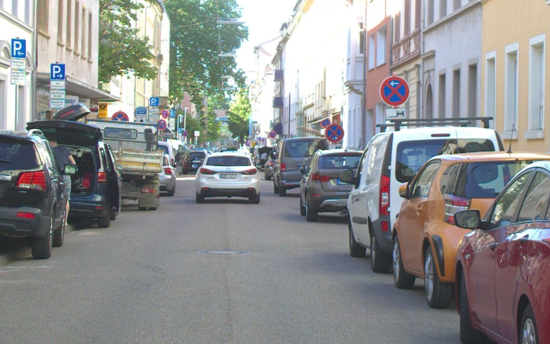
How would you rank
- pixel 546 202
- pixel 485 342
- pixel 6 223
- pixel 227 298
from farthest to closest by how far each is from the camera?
pixel 6 223, pixel 227 298, pixel 485 342, pixel 546 202

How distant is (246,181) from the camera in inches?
1527

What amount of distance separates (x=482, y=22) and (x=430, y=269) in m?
20.8

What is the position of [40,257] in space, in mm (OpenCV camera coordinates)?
(-3253, 1169, 19434)

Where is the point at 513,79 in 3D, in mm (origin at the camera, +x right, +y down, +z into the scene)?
(5085, -1950, 30127)

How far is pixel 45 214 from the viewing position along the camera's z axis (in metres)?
18.2

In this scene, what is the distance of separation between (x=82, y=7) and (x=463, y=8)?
68.9ft

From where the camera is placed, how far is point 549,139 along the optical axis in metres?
26.2

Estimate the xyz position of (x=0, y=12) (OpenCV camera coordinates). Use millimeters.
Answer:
(-7031, -4039, 35836)

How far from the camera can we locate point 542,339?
8.31 m

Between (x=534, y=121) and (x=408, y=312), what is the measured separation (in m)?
15.4

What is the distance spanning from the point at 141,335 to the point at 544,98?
17.3 meters

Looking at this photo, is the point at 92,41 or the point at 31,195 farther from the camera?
the point at 92,41

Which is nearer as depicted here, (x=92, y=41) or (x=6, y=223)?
(x=6, y=223)

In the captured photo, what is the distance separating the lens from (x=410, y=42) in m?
47.4

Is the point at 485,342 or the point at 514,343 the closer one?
the point at 514,343

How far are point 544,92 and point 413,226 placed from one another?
500 inches

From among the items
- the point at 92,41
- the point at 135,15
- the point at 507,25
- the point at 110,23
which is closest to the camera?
the point at 507,25

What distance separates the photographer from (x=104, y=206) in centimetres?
2636

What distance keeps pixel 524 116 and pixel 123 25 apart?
49740 millimetres

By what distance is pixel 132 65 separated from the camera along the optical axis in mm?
76832

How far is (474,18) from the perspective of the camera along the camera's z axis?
115 ft

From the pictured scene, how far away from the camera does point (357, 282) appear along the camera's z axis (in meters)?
16.2
